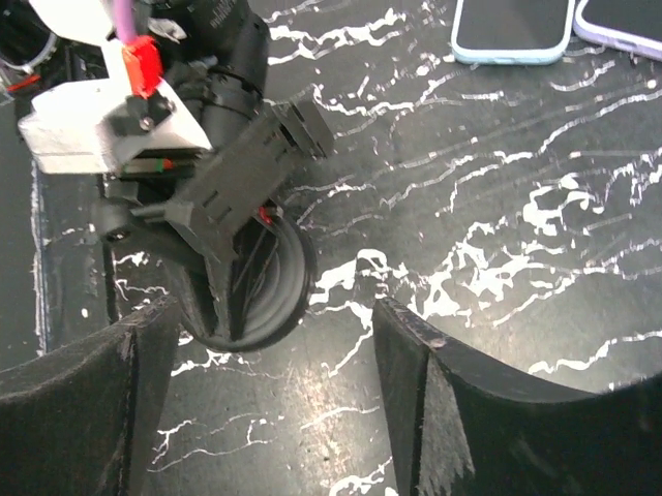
Only counting the approach direction, the phone @ x=508, y=31 is forward of the fingertip plane by 9.3 inches.
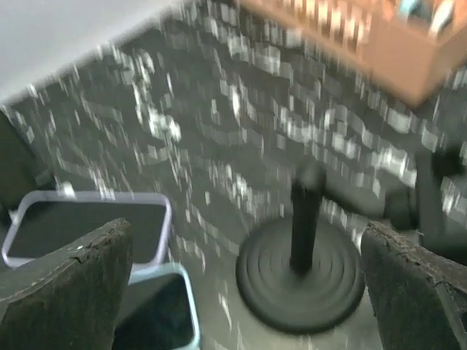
Only counting the approach direction, the phone @ x=158, y=336 is forward of the fingertip plane by 1.2 inches.
